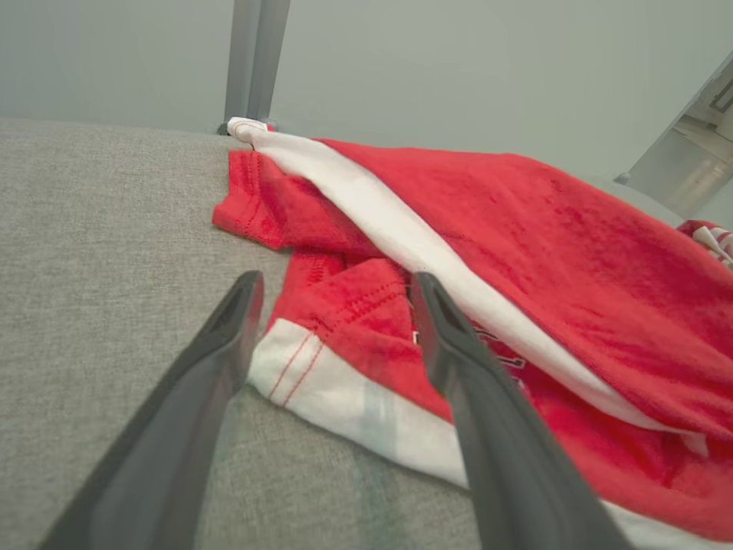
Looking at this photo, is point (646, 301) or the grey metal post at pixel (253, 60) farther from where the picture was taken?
The grey metal post at pixel (253, 60)
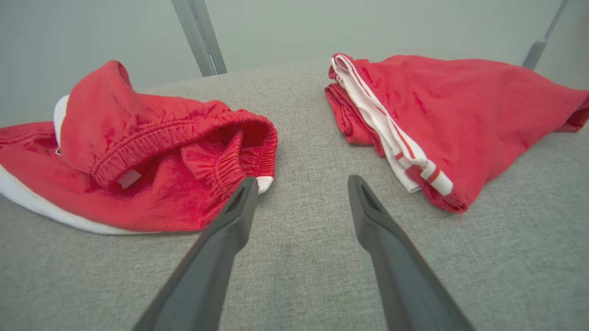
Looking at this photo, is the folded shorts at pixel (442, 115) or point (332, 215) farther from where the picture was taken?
The folded shorts at pixel (442, 115)
